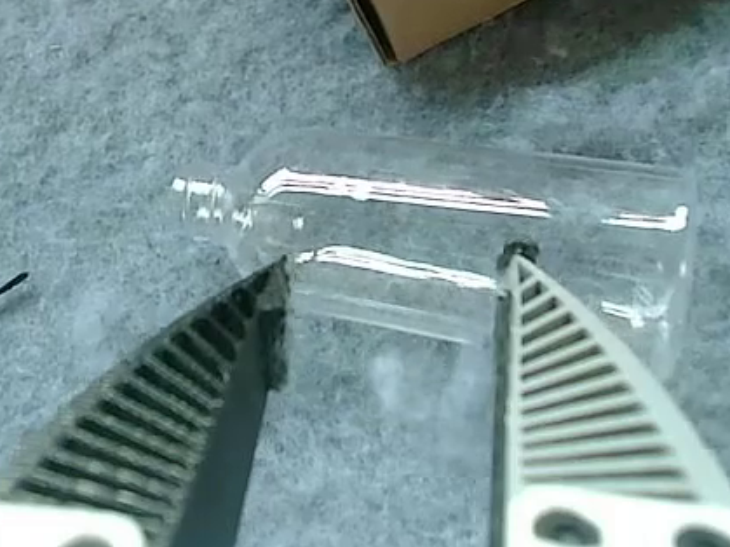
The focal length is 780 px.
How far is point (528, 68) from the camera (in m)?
0.195
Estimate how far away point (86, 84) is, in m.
0.235
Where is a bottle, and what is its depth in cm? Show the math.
Position in the image: (391, 227)
Edge pixels: (177, 192), (689, 275)
Apparent size = √((689 - 177)² + (275 - 192)²) = 519 px
Physical size ≈ 12.7 cm
Depth = focal length × physical size / apparent size = 780 × 12.7 / 519 = 19.1 cm
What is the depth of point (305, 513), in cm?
18.1
